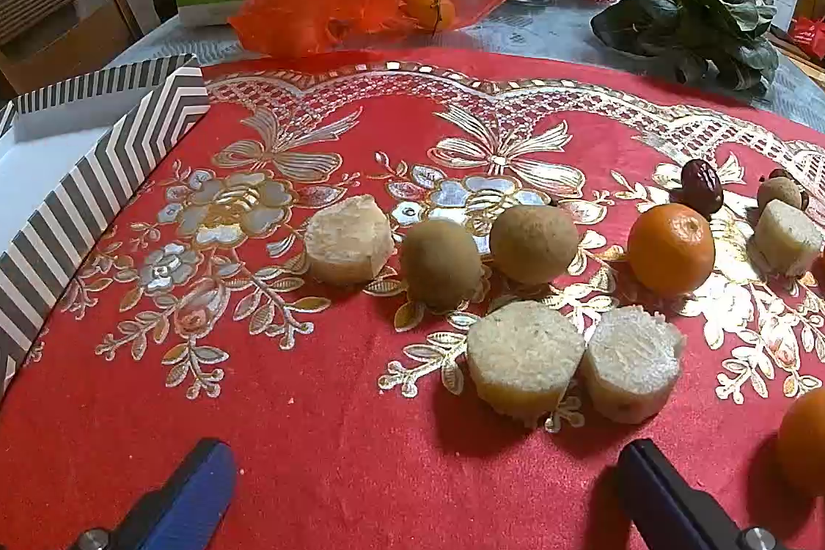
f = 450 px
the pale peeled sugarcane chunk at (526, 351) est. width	3 cm
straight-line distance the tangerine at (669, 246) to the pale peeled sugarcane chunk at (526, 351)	6 cm
